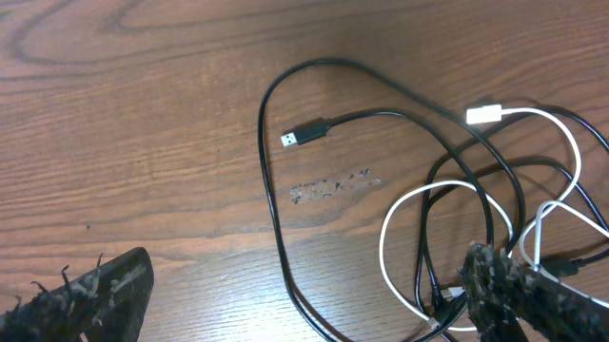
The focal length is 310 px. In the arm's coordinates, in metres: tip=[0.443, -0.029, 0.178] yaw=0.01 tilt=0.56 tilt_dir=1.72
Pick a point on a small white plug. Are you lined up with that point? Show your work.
Small white plug: pixel (482, 114)
Going straight down, the gripper lands at: (319, 234)
Gap right in the image ≈ 0.142 m
Gap up in the image ≈ 0.106 m
Image right, in the arm's axes = (cos(yaw), sin(yaw)) = (cos(0.01), sin(0.01)) = (1.000, 0.010)
Image up, in the arm's axes = (-sin(yaw), cos(yaw)) = (-0.010, 1.000)
Move = gap right × image right + gap up × image up = 0.142 × (1.000, 0.010) + 0.106 × (-0.010, 1.000) = (0.141, 0.107) m
New position = tip + move = (0.443, -0.029) + (0.141, 0.107) = (0.584, 0.078) m
Length of the move = √(0.141² + 0.107²) = 0.177 m
Lined up (within 0.02 m)? 0.177 ≥ 0.02, so no
